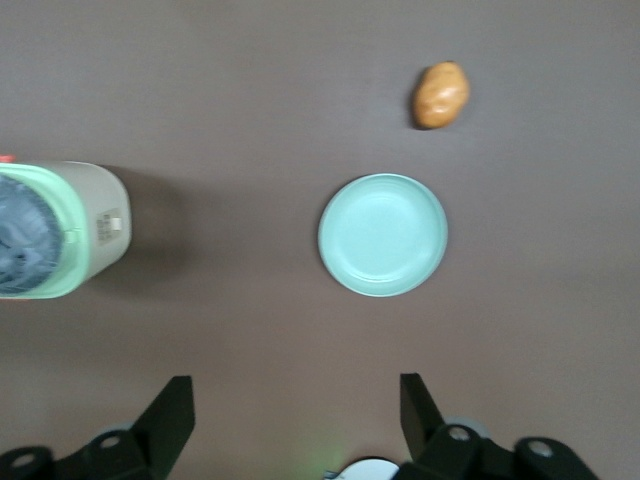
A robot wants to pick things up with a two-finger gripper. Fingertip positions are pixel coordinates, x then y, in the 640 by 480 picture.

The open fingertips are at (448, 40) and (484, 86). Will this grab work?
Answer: No

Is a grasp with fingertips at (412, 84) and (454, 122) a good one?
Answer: Yes

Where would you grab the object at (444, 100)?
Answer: [[413, 82], [462, 111]]

